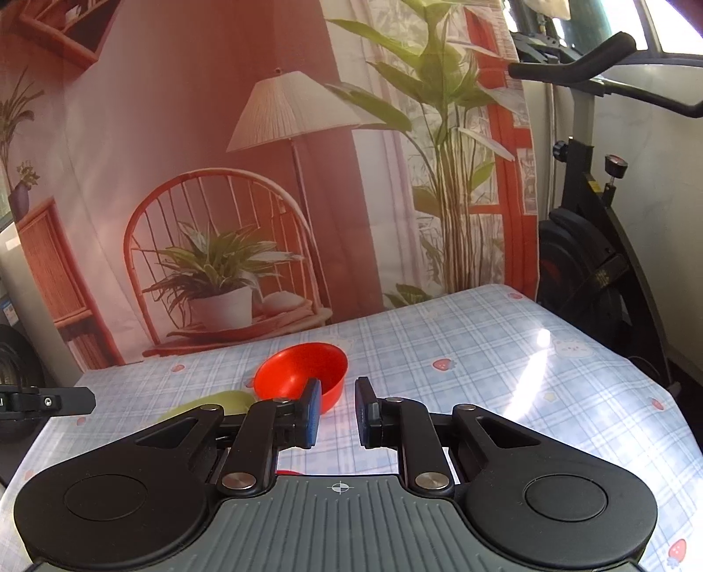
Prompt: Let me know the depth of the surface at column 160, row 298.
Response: 0.646 metres

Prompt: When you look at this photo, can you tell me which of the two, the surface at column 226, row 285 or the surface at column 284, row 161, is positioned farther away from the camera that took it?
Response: The surface at column 226, row 285

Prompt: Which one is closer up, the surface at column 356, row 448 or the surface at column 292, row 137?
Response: The surface at column 356, row 448

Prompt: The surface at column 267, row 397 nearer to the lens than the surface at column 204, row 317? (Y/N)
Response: Y

